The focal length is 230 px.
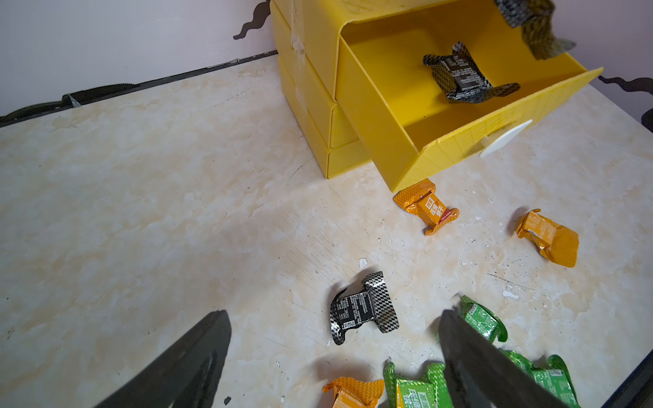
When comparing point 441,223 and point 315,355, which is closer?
point 315,355

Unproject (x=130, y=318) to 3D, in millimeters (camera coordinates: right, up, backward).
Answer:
(-237, -138, -272)

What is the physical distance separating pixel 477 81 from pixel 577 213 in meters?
0.33

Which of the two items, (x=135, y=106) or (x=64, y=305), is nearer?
(x=64, y=305)

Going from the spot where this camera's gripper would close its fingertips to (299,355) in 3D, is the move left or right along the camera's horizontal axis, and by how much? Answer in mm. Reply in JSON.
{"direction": "left", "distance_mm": 35}

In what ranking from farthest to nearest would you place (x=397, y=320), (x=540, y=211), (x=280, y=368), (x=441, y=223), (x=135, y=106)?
(x=135, y=106) > (x=540, y=211) > (x=441, y=223) > (x=397, y=320) > (x=280, y=368)

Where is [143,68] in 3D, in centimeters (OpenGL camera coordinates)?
(-35.6, 22.7, -43.7)

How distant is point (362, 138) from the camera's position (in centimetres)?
20.5

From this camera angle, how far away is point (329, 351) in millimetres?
272

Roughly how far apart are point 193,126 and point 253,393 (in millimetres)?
380

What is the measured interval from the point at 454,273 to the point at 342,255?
16.0 cm

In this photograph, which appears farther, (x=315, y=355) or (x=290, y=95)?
(x=290, y=95)

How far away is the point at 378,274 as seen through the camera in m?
0.30

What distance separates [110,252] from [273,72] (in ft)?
1.27

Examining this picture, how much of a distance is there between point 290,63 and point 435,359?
1.308 ft

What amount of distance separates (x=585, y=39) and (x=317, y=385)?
0.91m

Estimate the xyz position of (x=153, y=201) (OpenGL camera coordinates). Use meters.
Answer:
(-0.257, -0.008, -0.335)

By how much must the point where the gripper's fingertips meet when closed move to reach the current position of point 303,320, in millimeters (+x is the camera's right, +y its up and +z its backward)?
(-32, -96, -188)

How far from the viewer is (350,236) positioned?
333 mm

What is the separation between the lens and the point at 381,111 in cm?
16.4

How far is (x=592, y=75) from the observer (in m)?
0.19

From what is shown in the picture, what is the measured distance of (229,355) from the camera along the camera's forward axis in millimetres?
263

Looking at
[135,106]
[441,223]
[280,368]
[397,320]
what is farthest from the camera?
[135,106]

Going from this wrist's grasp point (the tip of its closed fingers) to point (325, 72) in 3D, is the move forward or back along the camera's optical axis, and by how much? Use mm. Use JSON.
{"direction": "forward", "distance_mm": 125}

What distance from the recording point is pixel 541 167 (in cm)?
41.4

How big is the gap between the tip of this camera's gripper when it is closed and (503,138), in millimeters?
191

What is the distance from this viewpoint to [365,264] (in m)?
0.32
